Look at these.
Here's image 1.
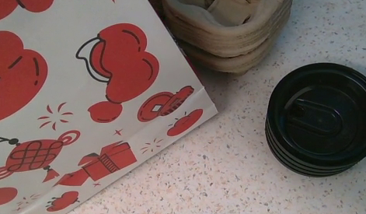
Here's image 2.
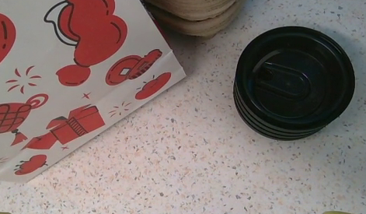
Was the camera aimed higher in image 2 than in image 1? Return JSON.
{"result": "no"}
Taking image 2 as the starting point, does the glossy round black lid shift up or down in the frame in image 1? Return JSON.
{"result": "down"}
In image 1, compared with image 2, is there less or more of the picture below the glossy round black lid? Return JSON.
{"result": "less"}
